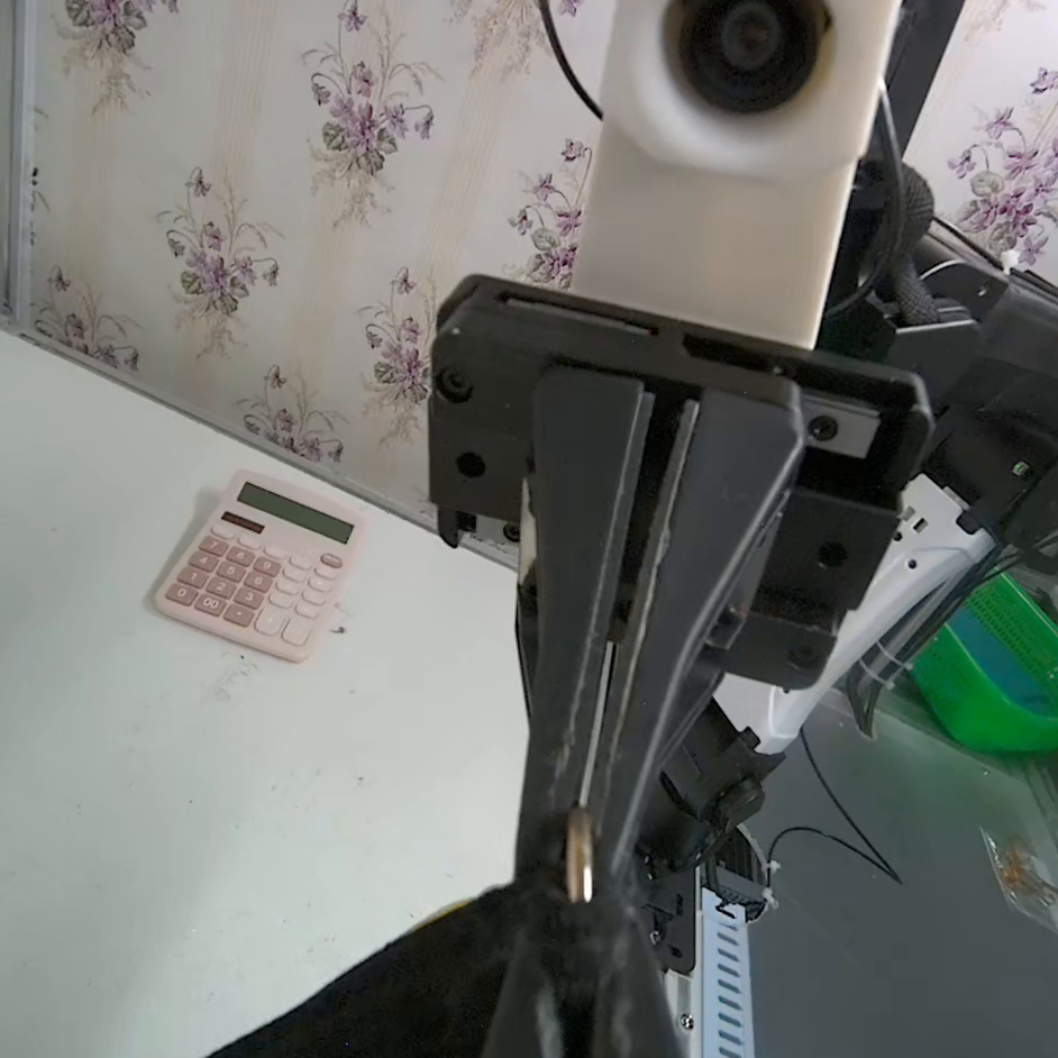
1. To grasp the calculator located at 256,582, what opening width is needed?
Probably around 0.119 m.
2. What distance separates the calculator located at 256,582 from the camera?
The calculator located at 256,582 sits about 0.600 m away.
